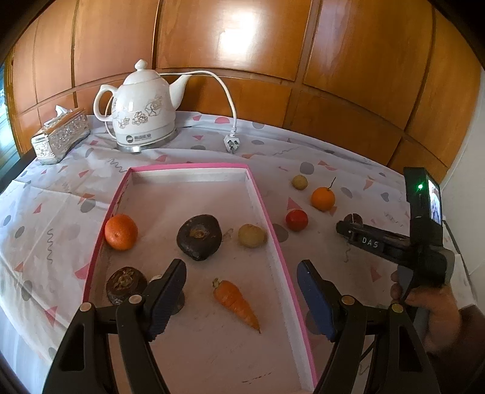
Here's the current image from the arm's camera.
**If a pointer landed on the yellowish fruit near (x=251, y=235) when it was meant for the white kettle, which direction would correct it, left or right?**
Left

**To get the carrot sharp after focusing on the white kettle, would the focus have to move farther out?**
No

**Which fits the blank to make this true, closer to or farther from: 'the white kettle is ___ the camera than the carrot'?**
Farther from

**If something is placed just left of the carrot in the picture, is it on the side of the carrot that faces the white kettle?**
Yes

